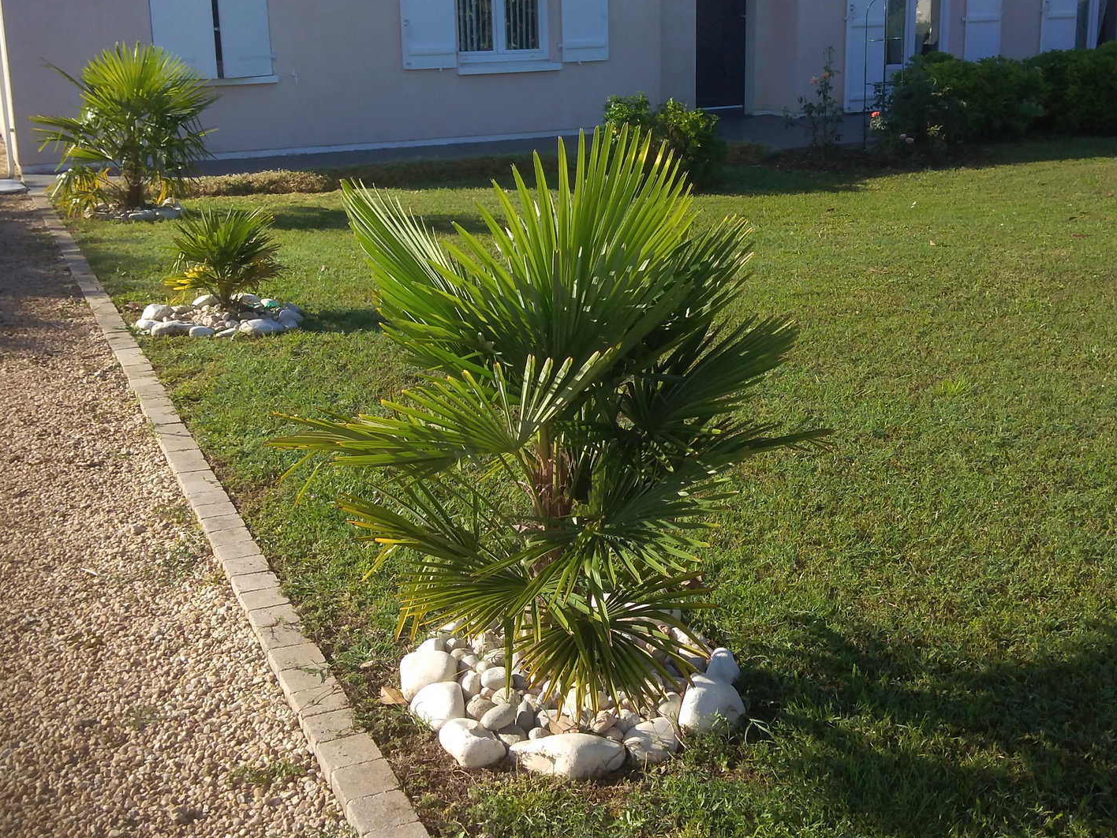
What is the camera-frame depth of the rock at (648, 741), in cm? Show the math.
Edges: (628, 753), (676, 730)
Physical size parallel to the image plane ~ 13.0 cm
Apparent size = sqrt((676 - 628)**2 + (753 - 730)**2) = 53 px
Focal length ~ 1260 px
Depth = focal length * physical size / apparent size = 1260 * 13.0 / 53 = 309.1 cm
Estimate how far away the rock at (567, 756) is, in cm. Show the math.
Edges: (509, 752), (626, 758)
Physical size parallel to the image plane ~ 28.5 cm
Apparent size = sqrt((626 - 509)**2 + (758 - 752)**2) = 117 px
Depth = focal length * physical size / apparent size = 1260 * 28.5 / 117 = 306.9 cm
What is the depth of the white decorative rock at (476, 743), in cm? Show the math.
Edges: (447, 720), (492, 765)
Physical size parallel to the image plane ~ 13.8 cm
Apparent size = sqrt((492 - 447)**2 + (765 - 720)**2) = 64 px
Depth = focal length * physical size / apparent size = 1260 * 13.8 / 64 = 271.7 cm
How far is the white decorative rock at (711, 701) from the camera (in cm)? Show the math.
Edges: (678, 713), (745, 713)
Physical size parallel to the image plane ~ 15.1 cm
Apparent size = 745 - 678 = 67 px
Depth = focal length * physical size / apparent size = 1260 * 15.1 / 67 = 284.0 cm
